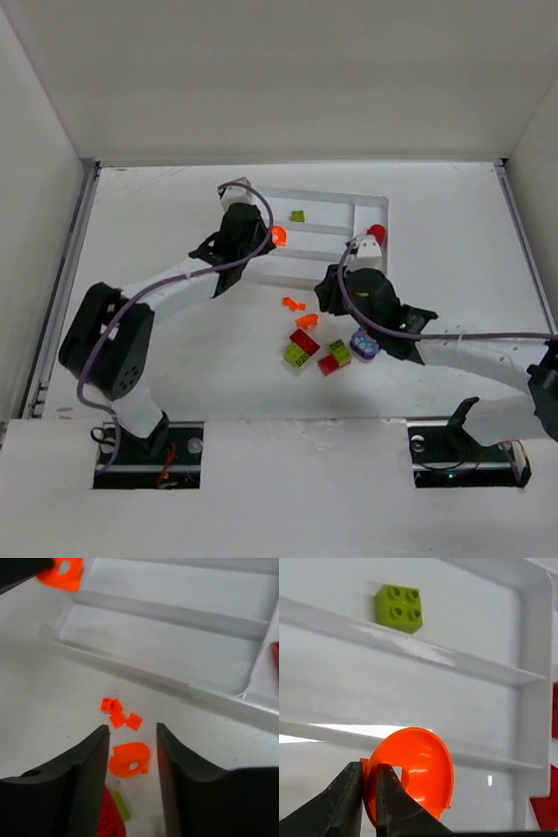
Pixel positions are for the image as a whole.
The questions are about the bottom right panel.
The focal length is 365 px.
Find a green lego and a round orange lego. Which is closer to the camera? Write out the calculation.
Green lego: pixel (400, 605), depth ≈ 28.1 cm
Round orange lego: pixel (413, 766), depth ≈ 16.1 cm
Comparison: 16.1 < 28.1
Answer: round orange lego
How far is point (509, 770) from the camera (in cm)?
32.2
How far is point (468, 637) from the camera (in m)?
0.330
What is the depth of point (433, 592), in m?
0.320
